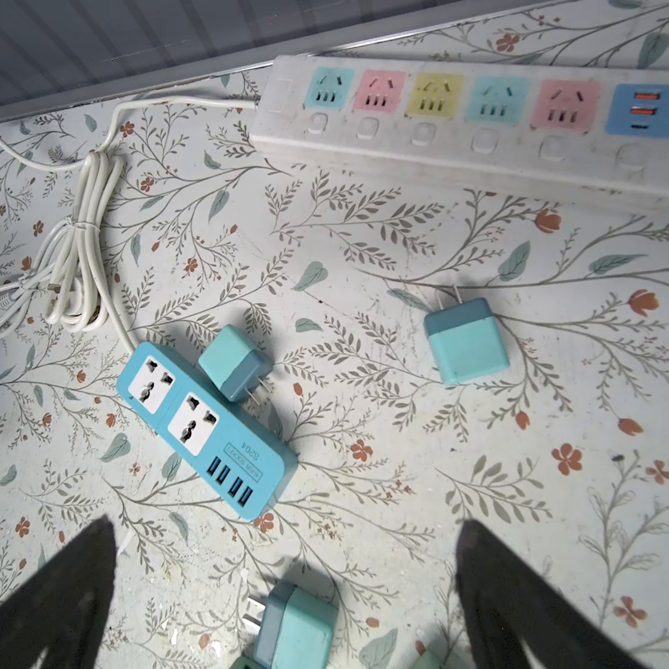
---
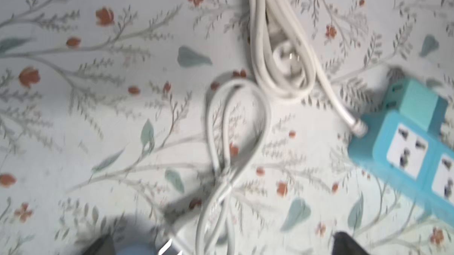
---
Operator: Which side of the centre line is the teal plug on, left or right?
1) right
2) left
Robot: 1
